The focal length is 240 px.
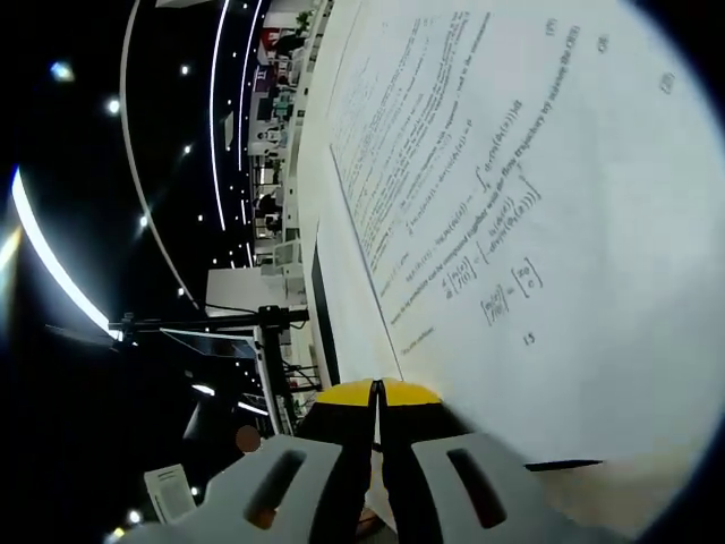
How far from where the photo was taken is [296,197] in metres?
2.46

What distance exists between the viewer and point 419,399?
85mm

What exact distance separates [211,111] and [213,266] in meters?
3.36

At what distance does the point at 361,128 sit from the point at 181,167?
4.72 m

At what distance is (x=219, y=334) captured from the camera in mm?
429

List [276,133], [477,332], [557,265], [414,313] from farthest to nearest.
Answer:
1. [276,133]
2. [414,313]
3. [477,332]
4. [557,265]

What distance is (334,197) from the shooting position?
8.87 inches

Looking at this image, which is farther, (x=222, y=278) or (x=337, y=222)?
(x=222, y=278)

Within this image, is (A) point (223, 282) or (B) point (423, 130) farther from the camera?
(A) point (223, 282)

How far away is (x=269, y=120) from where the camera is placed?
14.320 feet

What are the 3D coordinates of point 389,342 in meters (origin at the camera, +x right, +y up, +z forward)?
(0.009, -0.034, 0.120)

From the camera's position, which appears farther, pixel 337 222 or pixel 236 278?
pixel 236 278

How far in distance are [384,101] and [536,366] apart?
13.7 cm

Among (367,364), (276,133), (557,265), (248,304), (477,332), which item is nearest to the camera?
(557,265)

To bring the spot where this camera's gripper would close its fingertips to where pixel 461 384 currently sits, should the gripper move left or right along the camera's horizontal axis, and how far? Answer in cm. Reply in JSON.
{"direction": "right", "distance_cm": 2.4}

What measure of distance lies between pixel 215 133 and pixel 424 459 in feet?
19.75

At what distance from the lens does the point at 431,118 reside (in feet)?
0.24

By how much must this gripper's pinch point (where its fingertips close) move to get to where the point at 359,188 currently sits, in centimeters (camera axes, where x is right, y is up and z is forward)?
(-1.2, 12.0, 2.5)

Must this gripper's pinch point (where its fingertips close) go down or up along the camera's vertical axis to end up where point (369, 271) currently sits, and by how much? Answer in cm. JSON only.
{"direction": "up", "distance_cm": 6.5}

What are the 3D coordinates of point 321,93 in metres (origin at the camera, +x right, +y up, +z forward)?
(-0.108, 0.389, 0.389)

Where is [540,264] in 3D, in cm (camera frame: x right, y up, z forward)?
(3.5, 0.3, 4.1)

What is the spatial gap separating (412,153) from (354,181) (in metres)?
0.08

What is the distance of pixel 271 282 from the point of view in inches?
164.04

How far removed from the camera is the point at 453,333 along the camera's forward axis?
0.07 meters

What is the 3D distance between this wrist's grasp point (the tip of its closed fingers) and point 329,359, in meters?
0.25

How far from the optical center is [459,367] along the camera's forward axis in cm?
6.8

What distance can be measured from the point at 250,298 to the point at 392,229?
454.5 cm
